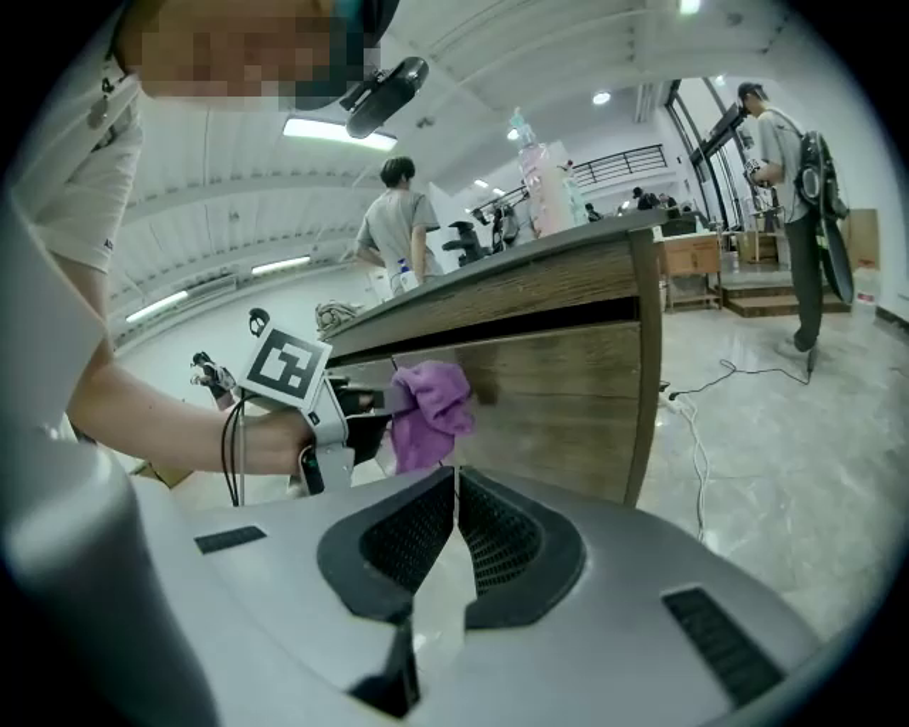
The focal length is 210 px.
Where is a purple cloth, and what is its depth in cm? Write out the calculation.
Position in the image: (423, 432)
Opposite edges: (394, 419), (466, 411)
Apparent size = sqrt((466 - 394)**2 + (419 - 411)**2) = 72 px
Physical size ~ 9.1 cm
Depth = focal length * physical size / apparent size = 210 * 9.1 / 72 = 26.5 cm
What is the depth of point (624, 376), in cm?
17.9
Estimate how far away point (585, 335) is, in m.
0.19
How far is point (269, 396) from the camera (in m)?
0.14
